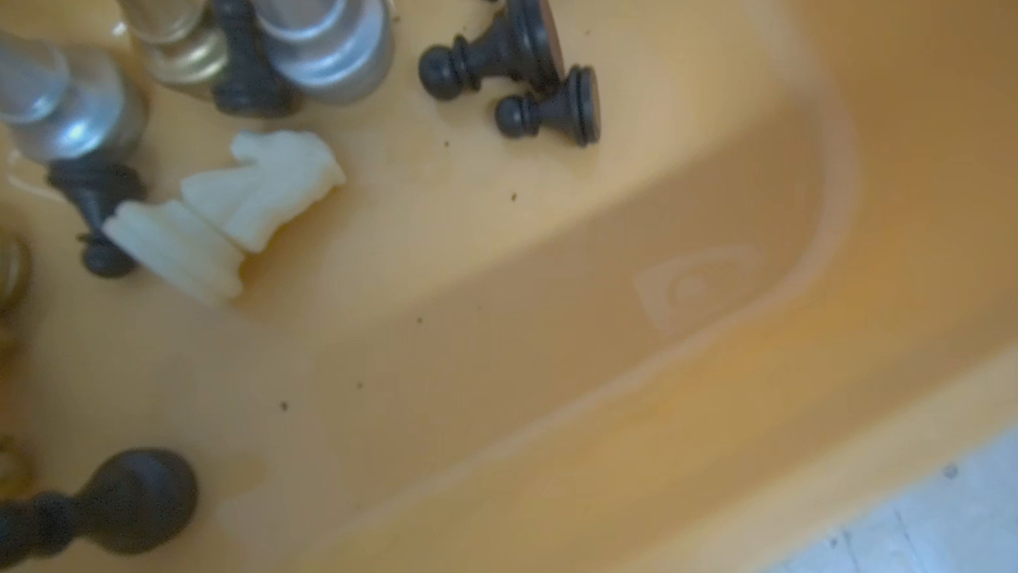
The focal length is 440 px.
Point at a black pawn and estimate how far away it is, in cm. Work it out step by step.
Position in the image: (517, 51)
Opposite edges: (419, 72), (556, 29)
Size in pixels = √((556 − 419)² + (72 − 29)²) = 144 px
Real size ≈ 3.1 cm
Depth = focal length × real size ÷ size in pixels = 440 × 3.1 ÷ 144 = 9.5 cm
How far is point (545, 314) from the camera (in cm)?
9.7
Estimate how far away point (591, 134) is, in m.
0.095
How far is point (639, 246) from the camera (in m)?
0.098
